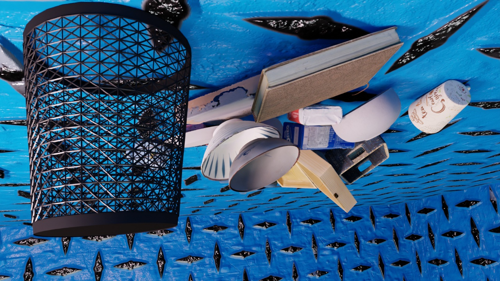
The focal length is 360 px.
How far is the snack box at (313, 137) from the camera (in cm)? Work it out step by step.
Opposite edges: (282, 136), (354, 143)
True size: about 16.4 cm
Size in the image = sqrt((354 - 282)^2 + (143 - 136)^2) = 72 px
Depth = focal length * true size / size in the image = 360 * 16.4 / 72 = 82.0 cm
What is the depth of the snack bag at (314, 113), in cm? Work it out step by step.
Opposite edges: (287, 115), (342, 115)
True size: about 10.7 cm
Size in the image = 342 - 287 = 55 px
Depth = focal length * true size / size in the image = 360 * 10.7 / 55 = 70.0 cm
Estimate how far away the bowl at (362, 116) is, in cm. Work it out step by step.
Opposite edges: (338, 136), (399, 99)
True size: about 14.0 cm
Size in the image = sqrt((399 - 338)^2 + (136 - 99)^2) = 71 px
Depth = focal length * true size / size in the image = 360 * 14.0 / 71 = 71.0 cm
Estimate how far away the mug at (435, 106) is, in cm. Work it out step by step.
Opposite edges: (415, 126), (461, 83)
True size: about 13.1 cm
Size in the image = sqrt((461 - 415)^2 + (126 - 83)^2) = 63 px
Depth = focal length * true size / size in the image = 360 * 13.1 / 63 = 74.9 cm
